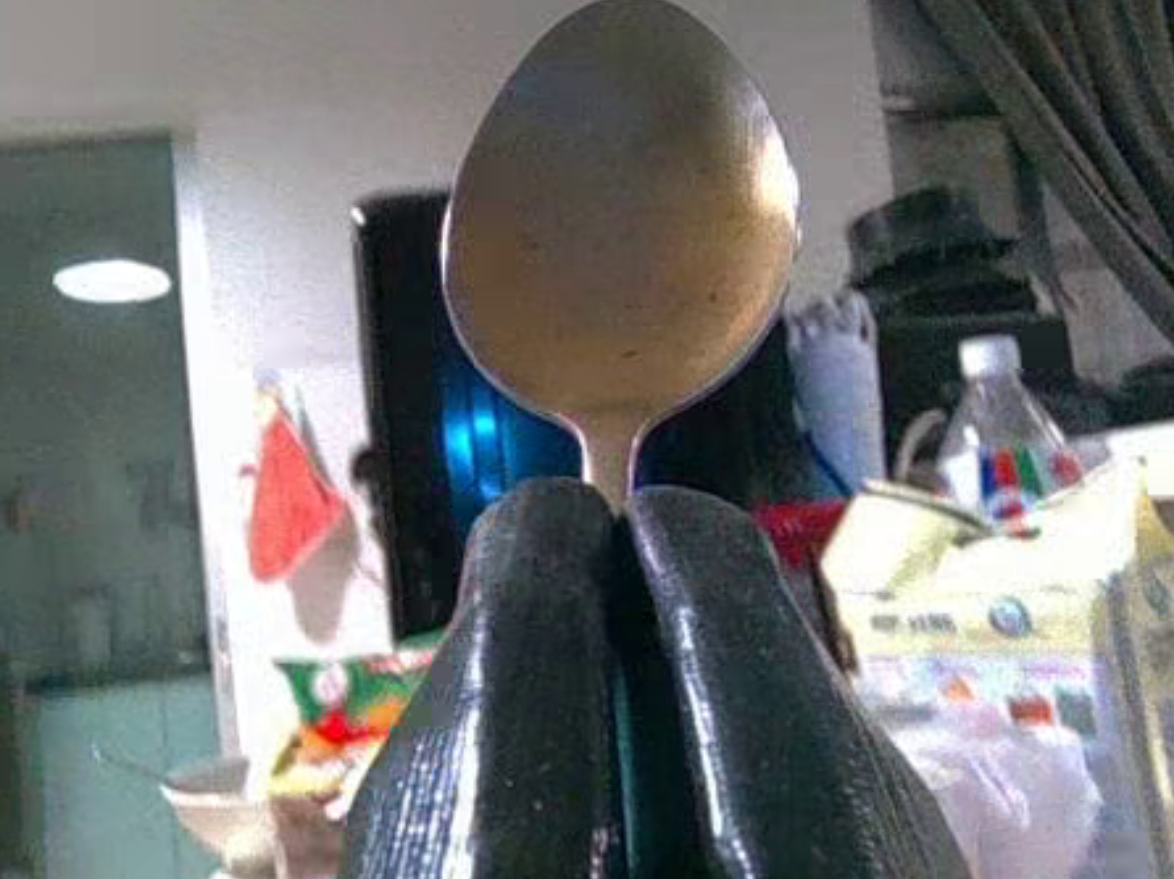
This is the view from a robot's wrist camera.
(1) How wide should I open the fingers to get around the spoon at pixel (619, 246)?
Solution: 2in
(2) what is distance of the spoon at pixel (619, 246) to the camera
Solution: 5in
